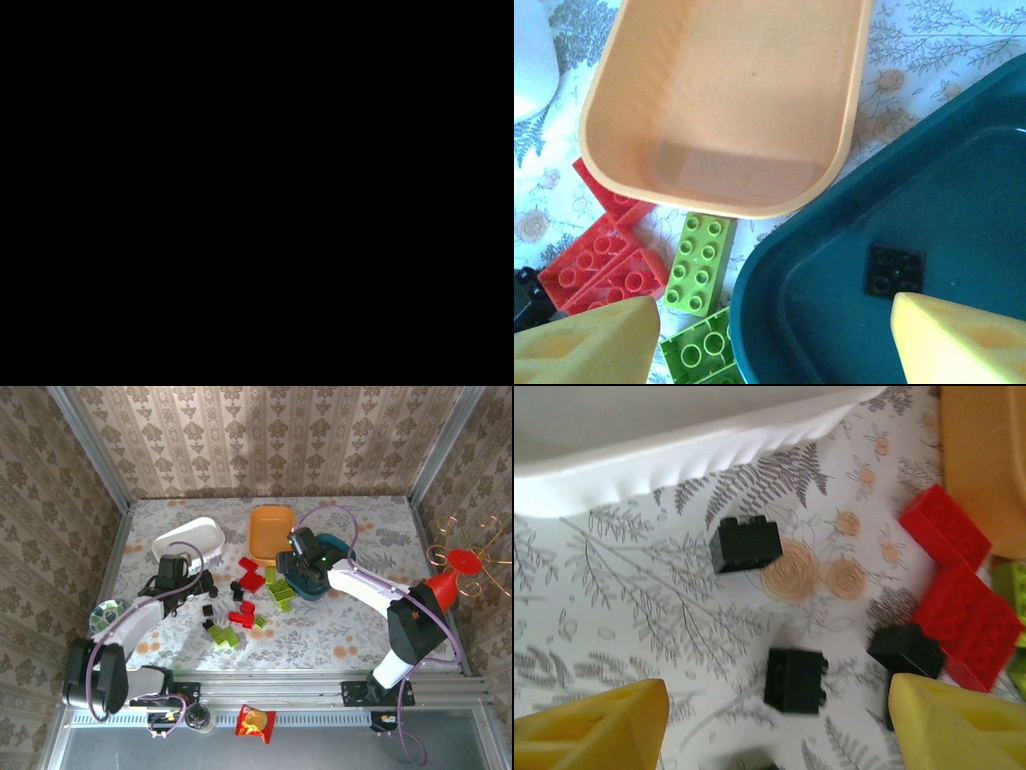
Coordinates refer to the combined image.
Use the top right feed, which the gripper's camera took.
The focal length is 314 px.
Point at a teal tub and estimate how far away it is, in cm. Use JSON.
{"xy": [778, 303], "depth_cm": 19.9}
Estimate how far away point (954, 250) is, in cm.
19.8
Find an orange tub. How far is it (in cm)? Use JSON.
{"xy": [731, 96], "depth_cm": 24.9}
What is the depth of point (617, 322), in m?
0.073
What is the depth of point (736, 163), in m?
0.234
